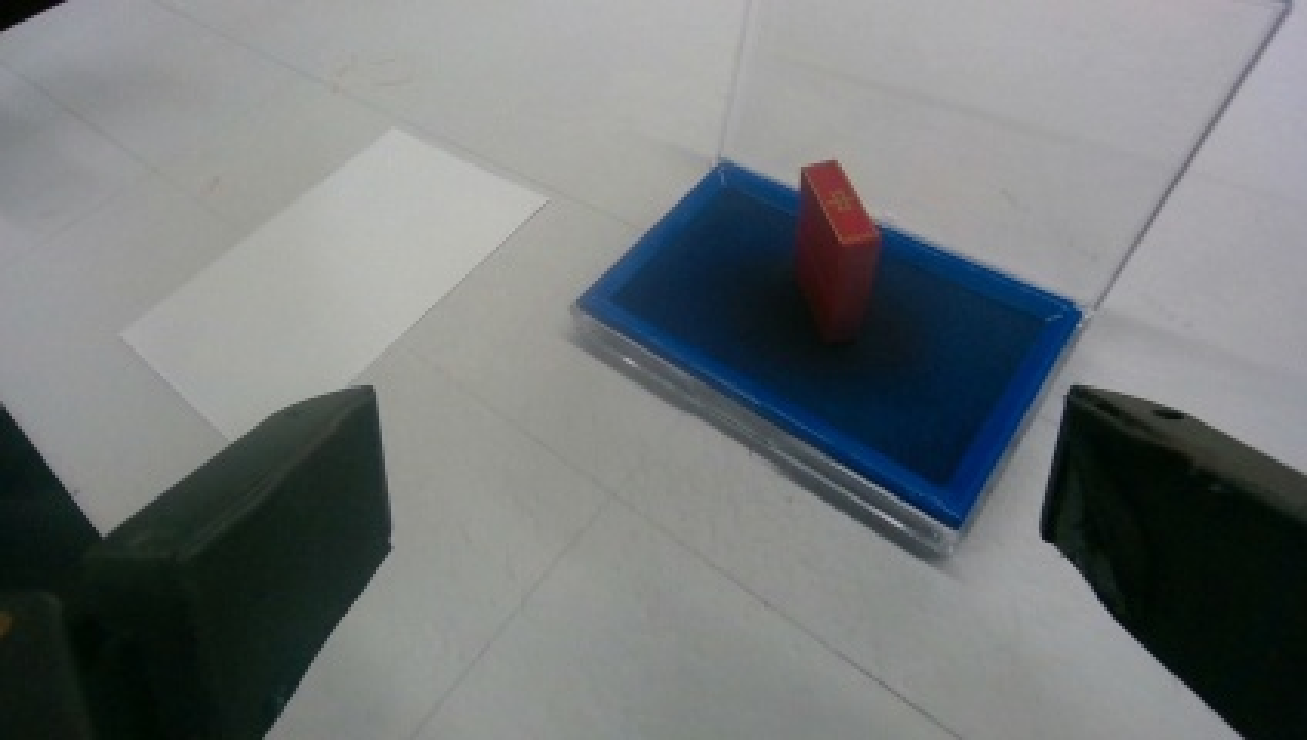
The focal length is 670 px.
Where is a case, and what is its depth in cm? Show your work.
Location: (1009, 115)
Edge pixels: (741, 57), (1111, 285)
Apparent size = √((1111 - 741)² + (285 - 57)²) = 435 px
Real size ≈ 14.6 cm
Distance = focal length × real size / apparent size = 670 × 14.6 / 435 = 22.5 cm
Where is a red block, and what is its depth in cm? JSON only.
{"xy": [836, 226], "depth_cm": 17.0}
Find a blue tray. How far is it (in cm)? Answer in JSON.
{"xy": [895, 408], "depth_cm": 18.7}
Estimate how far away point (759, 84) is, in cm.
24.4
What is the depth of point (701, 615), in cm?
17.8
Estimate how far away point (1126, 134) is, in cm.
18.9
